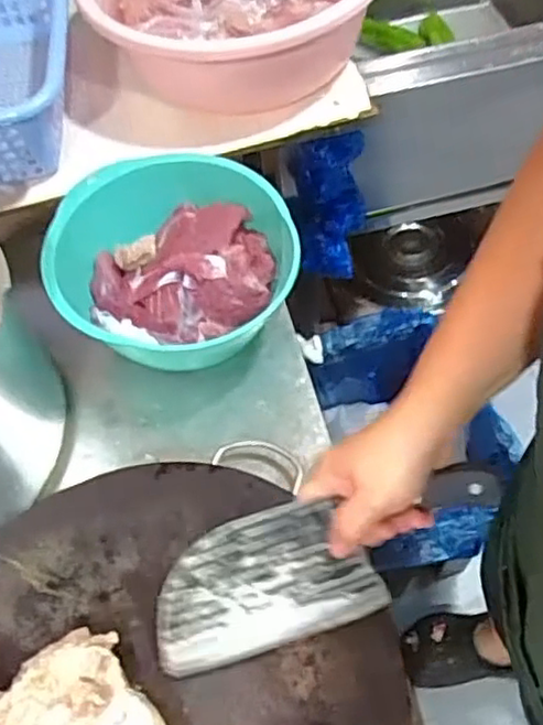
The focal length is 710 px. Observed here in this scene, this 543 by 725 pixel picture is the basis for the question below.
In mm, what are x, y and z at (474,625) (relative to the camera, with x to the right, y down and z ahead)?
(325, 418, 1136)

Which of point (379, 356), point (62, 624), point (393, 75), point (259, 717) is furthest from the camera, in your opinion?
point (379, 356)

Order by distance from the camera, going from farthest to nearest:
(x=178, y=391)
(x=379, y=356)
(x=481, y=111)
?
(x=379, y=356), (x=481, y=111), (x=178, y=391)

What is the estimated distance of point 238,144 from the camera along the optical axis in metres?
0.716

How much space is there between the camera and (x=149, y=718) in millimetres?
457

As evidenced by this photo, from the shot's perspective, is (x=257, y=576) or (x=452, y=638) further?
(x=452, y=638)

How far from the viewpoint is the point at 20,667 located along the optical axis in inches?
19.69

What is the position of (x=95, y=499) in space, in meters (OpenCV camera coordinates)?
(-0.136, 0.105, 0.561)

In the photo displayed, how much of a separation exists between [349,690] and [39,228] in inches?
20.78

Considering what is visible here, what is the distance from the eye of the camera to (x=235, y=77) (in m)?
0.679

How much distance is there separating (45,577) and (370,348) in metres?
0.621

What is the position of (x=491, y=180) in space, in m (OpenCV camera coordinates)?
(0.322, -0.267, 1.011)

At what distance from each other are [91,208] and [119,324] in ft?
0.404

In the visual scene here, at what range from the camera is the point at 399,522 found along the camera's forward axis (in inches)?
18.36

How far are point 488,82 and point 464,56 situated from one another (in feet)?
0.158

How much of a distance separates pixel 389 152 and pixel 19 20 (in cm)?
47.1

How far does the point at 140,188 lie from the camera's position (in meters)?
0.674

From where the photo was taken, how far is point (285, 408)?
2.102 feet

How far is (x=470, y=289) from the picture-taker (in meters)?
0.424

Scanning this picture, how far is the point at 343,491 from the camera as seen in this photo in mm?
464

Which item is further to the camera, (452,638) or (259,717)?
(452,638)

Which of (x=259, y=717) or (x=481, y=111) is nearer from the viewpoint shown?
(x=259, y=717)

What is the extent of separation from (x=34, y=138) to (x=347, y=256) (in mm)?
474
